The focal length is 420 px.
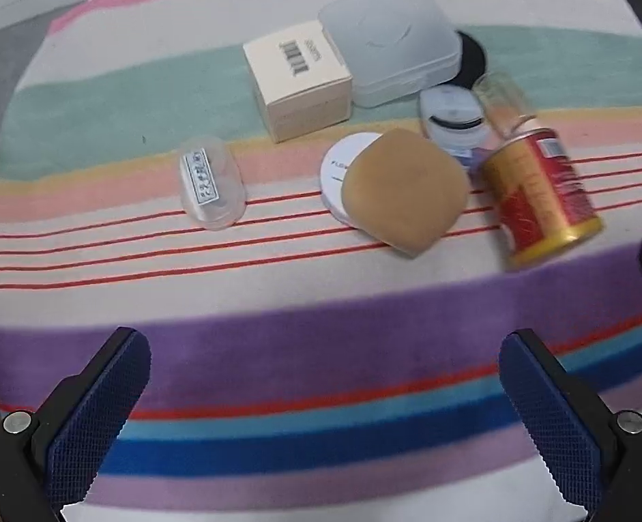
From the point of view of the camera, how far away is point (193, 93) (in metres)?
0.257

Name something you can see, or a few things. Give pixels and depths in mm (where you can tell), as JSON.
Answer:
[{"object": "tan sponge puff", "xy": [407, 189], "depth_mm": 201}, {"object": "white round compact", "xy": [338, 169]}, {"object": "small clear case", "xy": [213, 189]}, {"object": "frosted plastic case", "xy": [392, 42], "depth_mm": 231}, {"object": "striped cloth", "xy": [300, 353], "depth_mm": 217}, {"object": "cream box", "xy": [300, 78], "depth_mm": 212}]

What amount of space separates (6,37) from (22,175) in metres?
1.198

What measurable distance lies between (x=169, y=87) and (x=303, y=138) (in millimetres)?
105

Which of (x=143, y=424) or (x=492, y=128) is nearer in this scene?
(x=143, y=424)

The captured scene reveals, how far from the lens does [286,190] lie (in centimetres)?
23.9

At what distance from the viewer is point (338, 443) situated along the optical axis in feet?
0.674

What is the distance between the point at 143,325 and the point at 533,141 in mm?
228

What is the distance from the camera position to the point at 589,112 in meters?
0.250

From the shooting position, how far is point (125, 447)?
0.204 meters

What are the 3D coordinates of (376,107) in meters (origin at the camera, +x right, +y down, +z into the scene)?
(0.035, -0.096, 0.250)

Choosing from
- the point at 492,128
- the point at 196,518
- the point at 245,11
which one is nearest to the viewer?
the point at 196,518

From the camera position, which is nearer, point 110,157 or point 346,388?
point 346,388

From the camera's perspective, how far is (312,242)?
0.758ft

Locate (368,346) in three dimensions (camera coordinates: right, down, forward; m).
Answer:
(0.025, 0.045, 0.217)

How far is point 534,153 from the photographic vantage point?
7.10 inches

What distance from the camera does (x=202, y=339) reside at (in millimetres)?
219

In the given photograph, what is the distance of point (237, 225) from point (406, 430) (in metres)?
0.145
